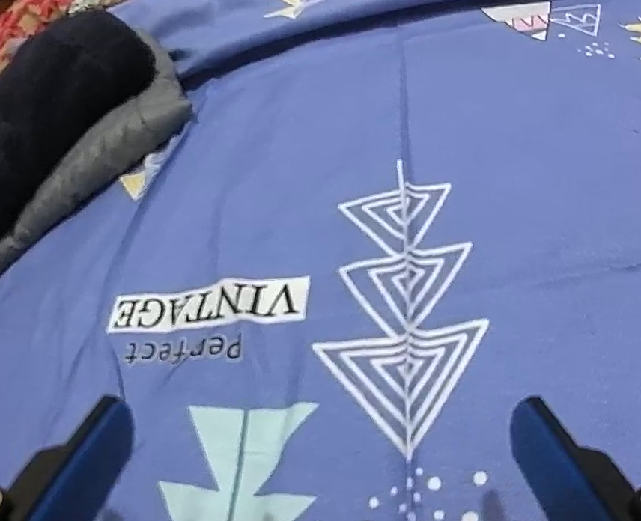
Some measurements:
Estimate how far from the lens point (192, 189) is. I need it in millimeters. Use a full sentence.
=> Relative to the camera, point (192, 189) sits at a depth of 420 mm.
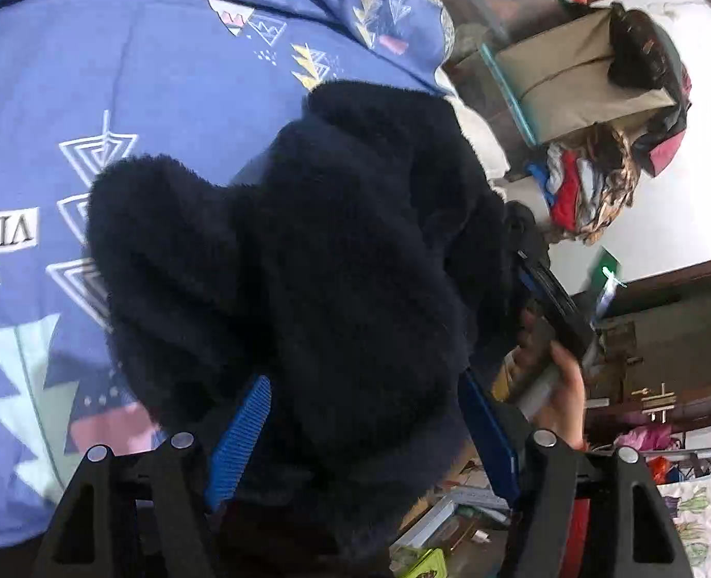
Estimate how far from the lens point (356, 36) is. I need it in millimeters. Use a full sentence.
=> Relative to the camera, point (356, 36) sits at a depth of 469 mm.
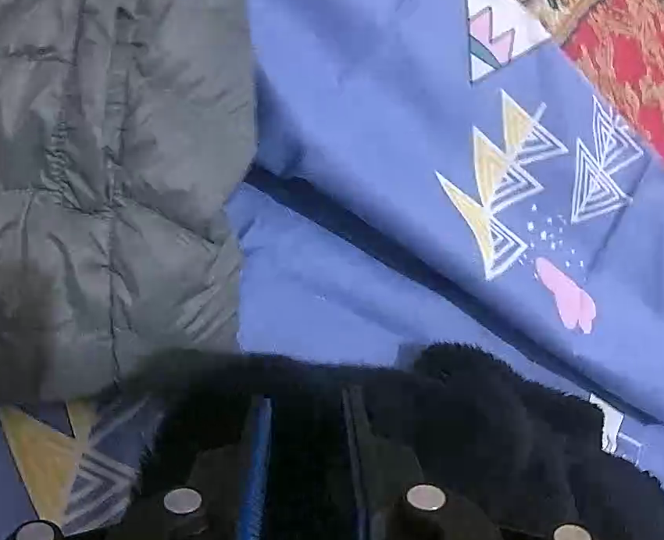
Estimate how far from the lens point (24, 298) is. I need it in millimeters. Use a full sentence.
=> Relative to the camera, point (24, 298) sits at a depth of 151 mm.
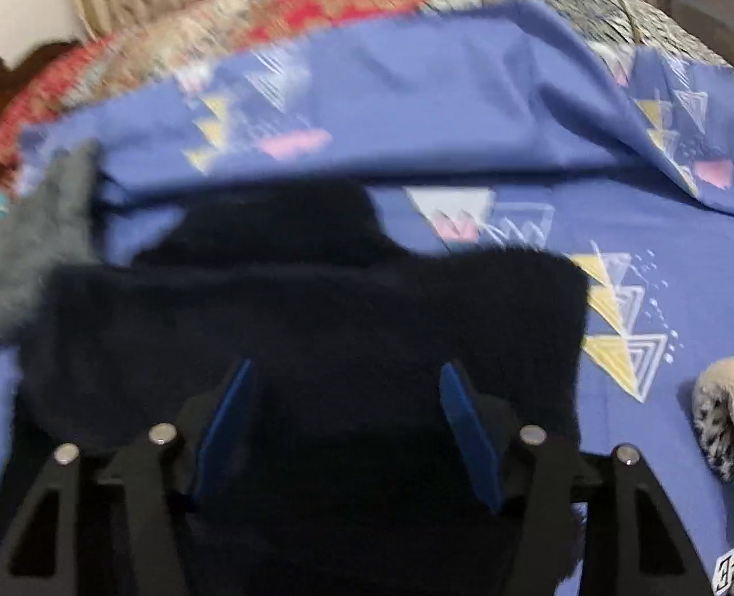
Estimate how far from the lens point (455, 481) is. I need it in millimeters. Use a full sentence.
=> Relative to the camera, point (455, 481) sits at a depth of 125 mm.
